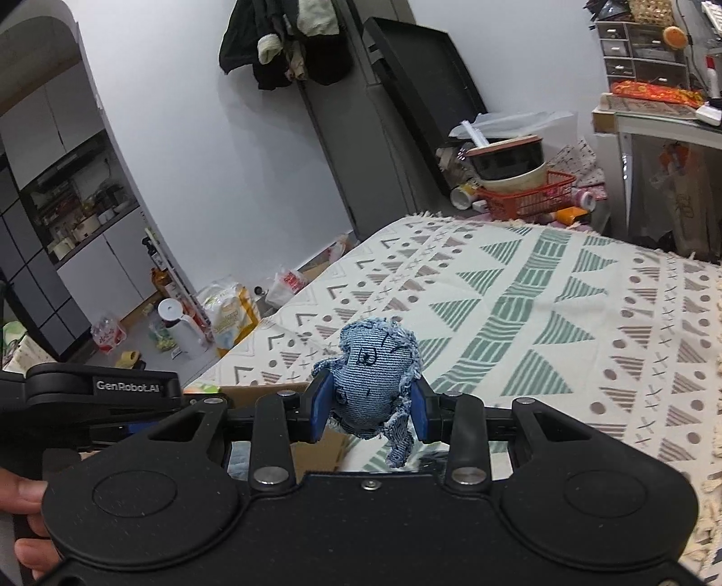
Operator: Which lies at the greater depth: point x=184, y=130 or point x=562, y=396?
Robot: point x=184, y=130
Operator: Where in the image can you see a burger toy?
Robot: burger toy not found
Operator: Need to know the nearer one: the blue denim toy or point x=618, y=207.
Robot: the blue denim toy
